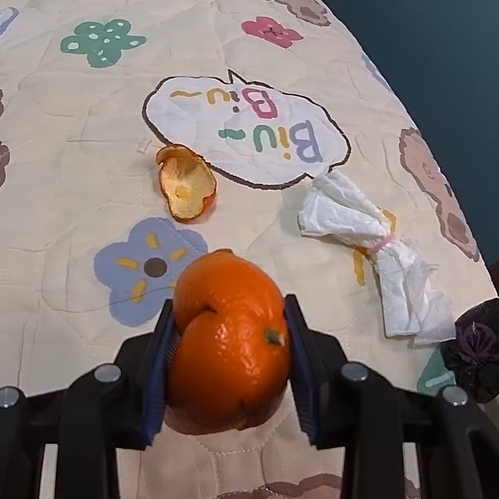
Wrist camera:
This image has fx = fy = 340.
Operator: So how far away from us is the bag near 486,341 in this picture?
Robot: Approx. 0.189 m.
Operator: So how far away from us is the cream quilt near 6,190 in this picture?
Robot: Approx. 0.221 m.
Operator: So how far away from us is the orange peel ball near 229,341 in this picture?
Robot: Approx. 0.087 m.
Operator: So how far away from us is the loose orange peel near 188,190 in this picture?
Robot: Approx. 0.262 m.
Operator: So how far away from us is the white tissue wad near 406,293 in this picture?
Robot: Approx. 0.240 m.
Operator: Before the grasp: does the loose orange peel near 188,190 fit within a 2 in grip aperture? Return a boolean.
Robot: True
